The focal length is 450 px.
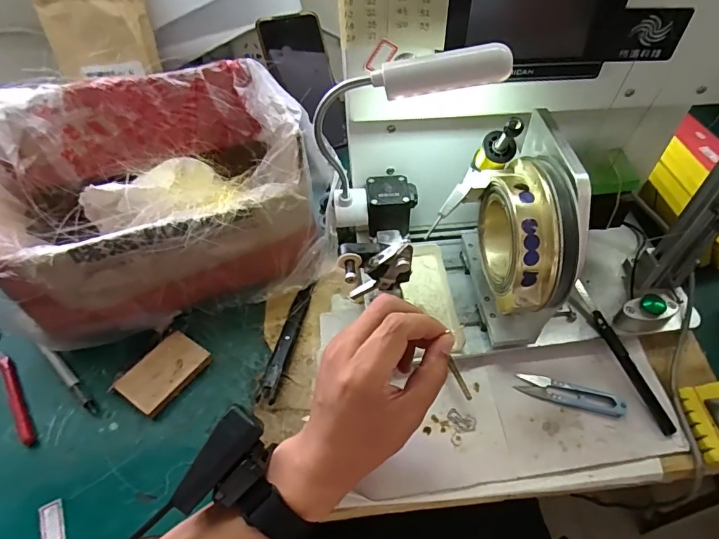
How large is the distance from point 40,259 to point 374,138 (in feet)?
0.96

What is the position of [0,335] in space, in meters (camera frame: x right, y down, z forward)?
(-0.345, 0.064, 0.477)

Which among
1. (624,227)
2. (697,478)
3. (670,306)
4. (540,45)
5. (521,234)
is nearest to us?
(521,234)

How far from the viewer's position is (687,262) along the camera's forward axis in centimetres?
42.8

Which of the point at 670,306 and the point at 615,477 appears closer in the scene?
the point at 615,477

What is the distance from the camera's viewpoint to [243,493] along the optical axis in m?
0.32

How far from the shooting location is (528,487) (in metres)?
0.36

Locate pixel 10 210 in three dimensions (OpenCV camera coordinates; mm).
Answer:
(-306, -53, 434)

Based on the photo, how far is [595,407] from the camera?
402mm

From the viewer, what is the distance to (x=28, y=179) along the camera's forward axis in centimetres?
45.0

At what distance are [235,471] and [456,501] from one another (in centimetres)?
18.3

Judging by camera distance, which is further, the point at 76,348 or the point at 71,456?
the point at 76,348

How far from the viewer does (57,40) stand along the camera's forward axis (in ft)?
1.96

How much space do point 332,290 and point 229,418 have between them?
0.20 meters

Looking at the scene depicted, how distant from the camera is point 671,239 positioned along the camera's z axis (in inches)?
16.10

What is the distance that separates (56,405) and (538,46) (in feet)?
2.20

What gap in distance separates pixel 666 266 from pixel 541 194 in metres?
0.23

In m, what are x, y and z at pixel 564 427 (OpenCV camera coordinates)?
(0.189, 0.146, 0.393)

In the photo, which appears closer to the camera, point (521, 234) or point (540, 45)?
point (521, 234)

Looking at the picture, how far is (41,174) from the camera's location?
459 mm

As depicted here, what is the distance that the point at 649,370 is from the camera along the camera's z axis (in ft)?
1.36

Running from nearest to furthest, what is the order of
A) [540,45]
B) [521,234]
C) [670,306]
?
[521,234]
[670,306]
[540,45]

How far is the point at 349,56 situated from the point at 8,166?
1.069ft
